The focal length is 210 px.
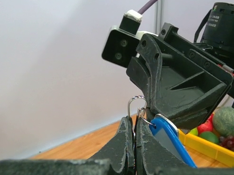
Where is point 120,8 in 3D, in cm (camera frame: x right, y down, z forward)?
(1.6, -32.3, 86.3)

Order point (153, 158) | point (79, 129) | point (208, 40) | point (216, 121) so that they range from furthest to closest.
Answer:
1. point (79, 129)
2. point (216, 121)
3. point (208, 40)
4. point (153, 158)

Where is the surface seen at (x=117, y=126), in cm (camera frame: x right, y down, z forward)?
(0.6, 17.4, 91.5)

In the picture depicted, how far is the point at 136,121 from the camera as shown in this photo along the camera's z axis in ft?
0.425

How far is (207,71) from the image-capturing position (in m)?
0.180

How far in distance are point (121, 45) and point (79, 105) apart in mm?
613

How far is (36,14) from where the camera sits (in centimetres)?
66.6

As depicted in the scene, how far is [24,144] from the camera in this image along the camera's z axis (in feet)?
2.381

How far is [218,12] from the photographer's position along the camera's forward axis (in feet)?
0.797

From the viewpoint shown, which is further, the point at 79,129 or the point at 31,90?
the point at 79,129

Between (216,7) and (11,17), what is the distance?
0.575 m

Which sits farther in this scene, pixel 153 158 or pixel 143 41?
pixel 143 41

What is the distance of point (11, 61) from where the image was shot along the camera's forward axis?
0.652 metres

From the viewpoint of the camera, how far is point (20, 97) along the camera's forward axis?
688 millimetres

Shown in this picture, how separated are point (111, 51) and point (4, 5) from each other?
1.632 ft

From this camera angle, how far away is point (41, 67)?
2.330 ft

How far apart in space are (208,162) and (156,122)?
0.642m
